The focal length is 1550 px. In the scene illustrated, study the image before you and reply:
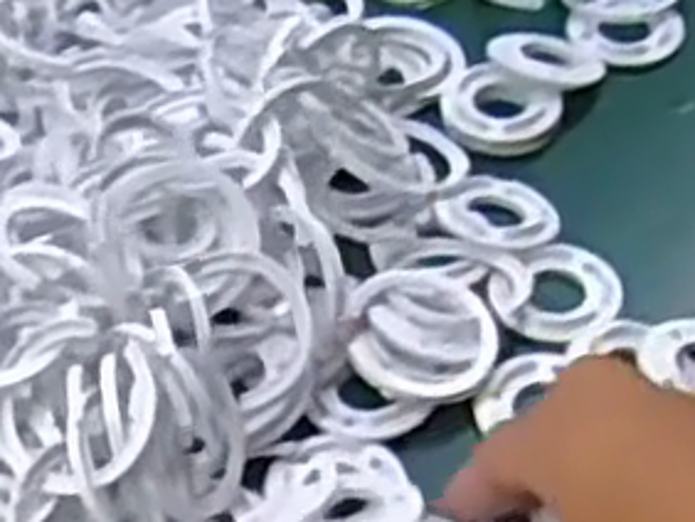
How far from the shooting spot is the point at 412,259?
0.546m

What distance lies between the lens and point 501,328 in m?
0.534

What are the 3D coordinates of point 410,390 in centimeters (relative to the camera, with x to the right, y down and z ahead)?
(2.0, 4.2, 49.9)

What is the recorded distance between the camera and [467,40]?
626 mm

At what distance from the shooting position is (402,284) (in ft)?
1.726

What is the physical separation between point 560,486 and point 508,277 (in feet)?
0.523

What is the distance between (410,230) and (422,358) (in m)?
0.062

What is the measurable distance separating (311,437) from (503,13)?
0.750 ft

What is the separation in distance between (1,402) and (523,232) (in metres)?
0.200

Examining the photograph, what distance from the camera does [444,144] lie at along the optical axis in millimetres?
584

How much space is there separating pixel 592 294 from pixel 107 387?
0.602 ft

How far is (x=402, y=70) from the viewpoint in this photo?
24.41 inches

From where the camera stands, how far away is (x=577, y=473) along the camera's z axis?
0.382 metres

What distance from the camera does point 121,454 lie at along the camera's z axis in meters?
0.437

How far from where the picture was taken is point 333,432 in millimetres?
498

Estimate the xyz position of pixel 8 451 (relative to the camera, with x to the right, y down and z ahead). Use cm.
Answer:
(-9.8, 5.5, 44.2)

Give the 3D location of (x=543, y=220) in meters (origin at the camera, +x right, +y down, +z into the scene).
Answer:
(0.069, -0.014, 0.557)

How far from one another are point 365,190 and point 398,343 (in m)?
0.069
